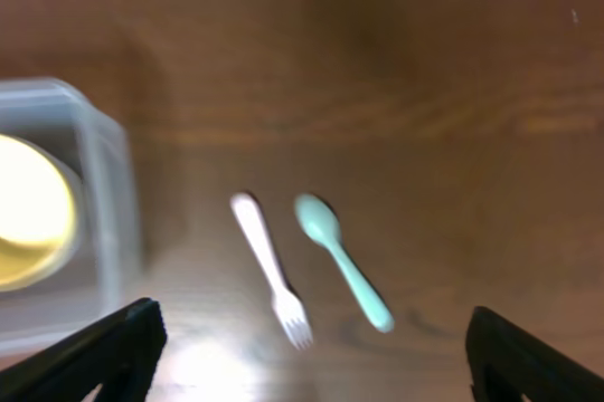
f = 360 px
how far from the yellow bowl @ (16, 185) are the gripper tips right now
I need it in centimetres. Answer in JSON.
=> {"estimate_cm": 32.6}
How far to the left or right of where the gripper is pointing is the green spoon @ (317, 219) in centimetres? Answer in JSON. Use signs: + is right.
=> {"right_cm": 0.5}
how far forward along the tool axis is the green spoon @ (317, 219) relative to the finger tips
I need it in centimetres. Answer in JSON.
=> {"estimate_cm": 25.2}
